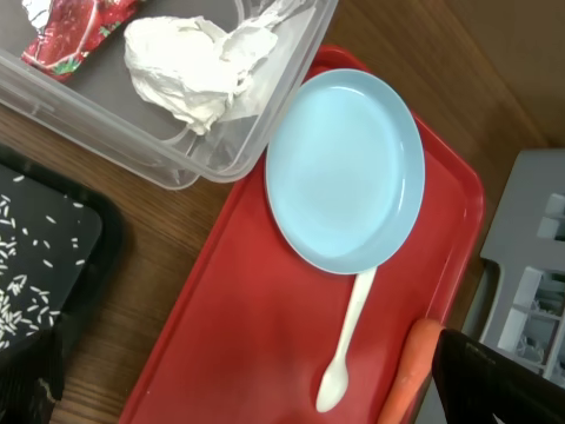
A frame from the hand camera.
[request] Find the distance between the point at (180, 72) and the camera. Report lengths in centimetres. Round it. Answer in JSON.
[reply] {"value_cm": 24}
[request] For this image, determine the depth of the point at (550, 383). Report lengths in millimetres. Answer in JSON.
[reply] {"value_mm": 70}
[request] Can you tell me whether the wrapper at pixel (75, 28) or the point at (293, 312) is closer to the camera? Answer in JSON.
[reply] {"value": "wrapper at pixel (75, 28)"}
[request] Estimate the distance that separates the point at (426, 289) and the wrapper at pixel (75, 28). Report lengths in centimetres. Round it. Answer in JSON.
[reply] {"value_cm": 41}
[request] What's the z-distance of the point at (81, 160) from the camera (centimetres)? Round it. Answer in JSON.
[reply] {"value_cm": 25}
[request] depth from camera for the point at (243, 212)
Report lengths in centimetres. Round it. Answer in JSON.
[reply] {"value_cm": 32}
